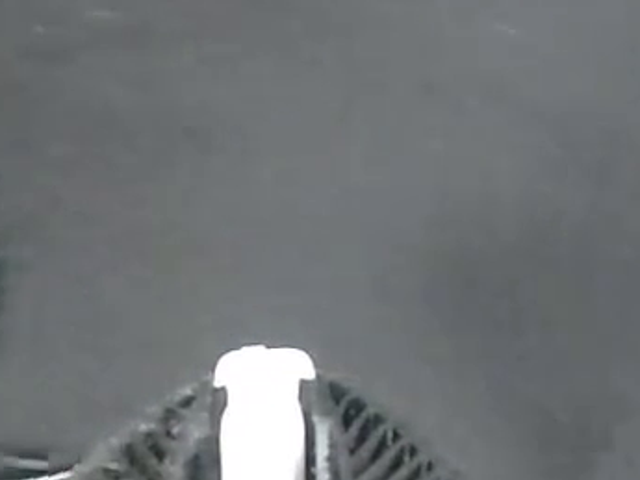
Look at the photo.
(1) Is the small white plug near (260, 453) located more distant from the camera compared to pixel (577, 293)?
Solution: No.
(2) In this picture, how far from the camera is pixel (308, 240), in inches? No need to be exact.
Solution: It's roughly 9 inches from the lens.
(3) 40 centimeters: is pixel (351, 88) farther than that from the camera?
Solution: No.
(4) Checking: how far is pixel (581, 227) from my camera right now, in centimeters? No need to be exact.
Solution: The camera is 24 centimeters from pixel (581, 227).
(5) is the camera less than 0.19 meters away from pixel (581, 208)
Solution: No.
